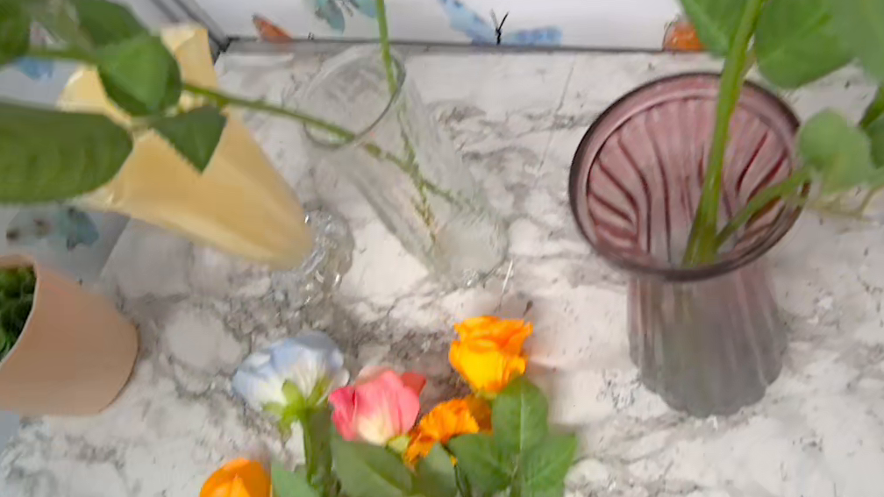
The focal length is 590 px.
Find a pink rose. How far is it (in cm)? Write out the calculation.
Location: (376, 407)
Edges: (329, 399), (419, 411)
Span in the image = √((419 − 329)² + (411 − 399)²) = 91 px
Physical span ≈ 6.1 cm
Distance from the camera = focal length × physical span / span in the image = 590 × 6.1 / 91 = 39.5 cm
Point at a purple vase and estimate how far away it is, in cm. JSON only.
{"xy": [639, 173], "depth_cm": 28.3}
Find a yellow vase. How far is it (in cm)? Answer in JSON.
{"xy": [236, 209], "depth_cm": 43.9}
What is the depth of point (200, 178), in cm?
40.6
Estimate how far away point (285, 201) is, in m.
0.493
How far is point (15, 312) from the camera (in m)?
0.527
